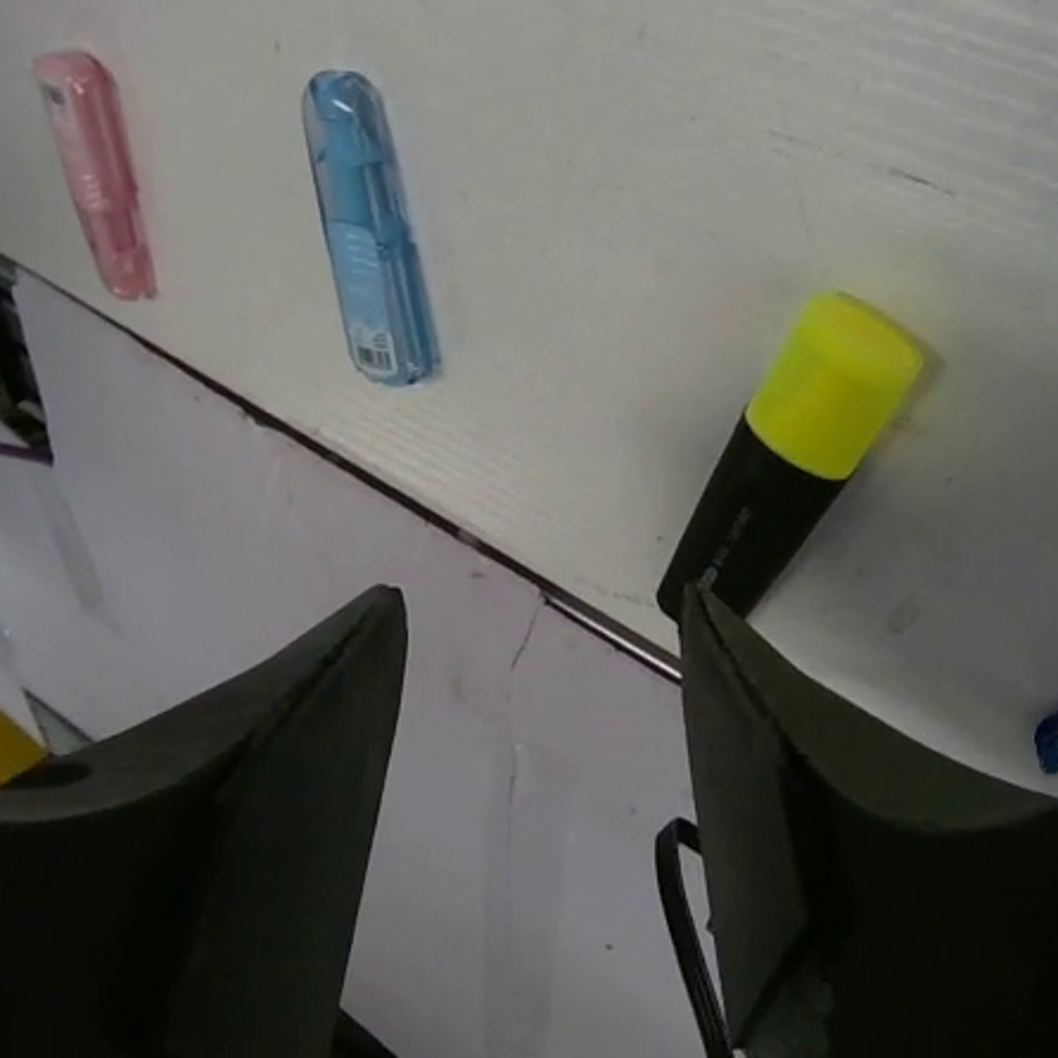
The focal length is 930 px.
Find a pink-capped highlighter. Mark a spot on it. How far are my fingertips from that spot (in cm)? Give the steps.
Where the fingertips would meet: pixel (542, 606), depth ~ 14.9 cm
Pink-capped highlighter: pixel (77, 86), depth ~ 28.9 cm
Ahead = object depth - fingertip depth = 28.9 - 14.9 = 14.0 cm
Right of the fingertips ~ -15.2 cm
Down from the fingertips ~ -14.7 cm
Straight-line distance = sqrt(ahead**2 + right**2 + down**2) = sqrt(14.0**2 + (-15.2)**2 + (-14.7)**2) = 25.4 cm
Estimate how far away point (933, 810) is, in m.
0.064
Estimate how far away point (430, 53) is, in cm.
21.9
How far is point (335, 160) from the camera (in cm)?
24.0
